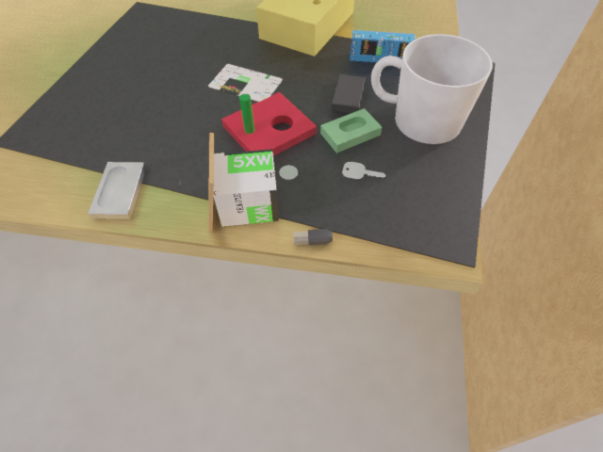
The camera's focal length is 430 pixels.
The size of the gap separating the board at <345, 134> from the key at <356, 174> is 2.1cm.
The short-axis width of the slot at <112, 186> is 2.1cm.
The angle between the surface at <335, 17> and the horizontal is 90 deg.
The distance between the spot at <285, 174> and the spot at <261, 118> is 8.9cm.
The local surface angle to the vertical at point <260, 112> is 90 deg.
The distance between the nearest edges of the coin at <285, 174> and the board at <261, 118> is 2.2cm.
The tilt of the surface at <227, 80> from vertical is 90 deg.
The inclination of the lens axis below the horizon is 55 deg.
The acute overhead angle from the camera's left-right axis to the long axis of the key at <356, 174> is 14 deg.
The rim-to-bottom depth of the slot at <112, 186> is 0.3cm.
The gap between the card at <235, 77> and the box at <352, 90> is 7.7cm.
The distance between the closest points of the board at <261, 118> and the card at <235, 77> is 0.6cm.
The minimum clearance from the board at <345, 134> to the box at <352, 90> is 0.6cm.
